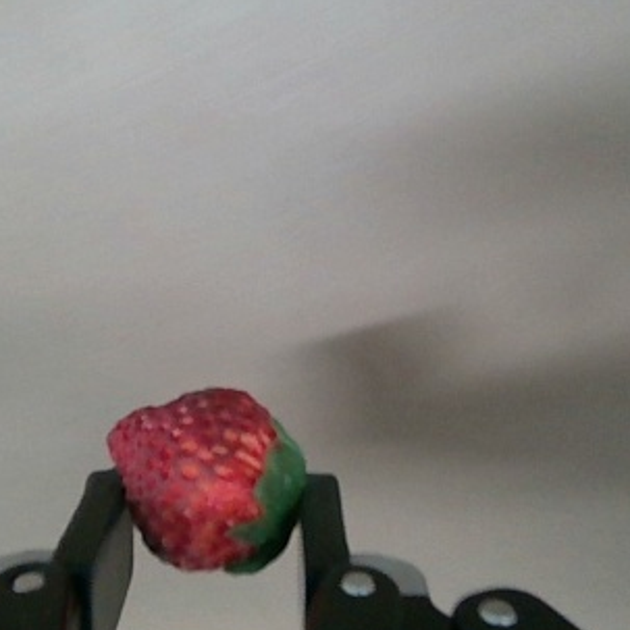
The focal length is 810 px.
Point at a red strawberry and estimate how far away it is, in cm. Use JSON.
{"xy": [213, 475], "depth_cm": 13.7}
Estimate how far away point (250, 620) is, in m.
0.238
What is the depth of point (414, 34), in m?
0.192
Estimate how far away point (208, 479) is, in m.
0.137
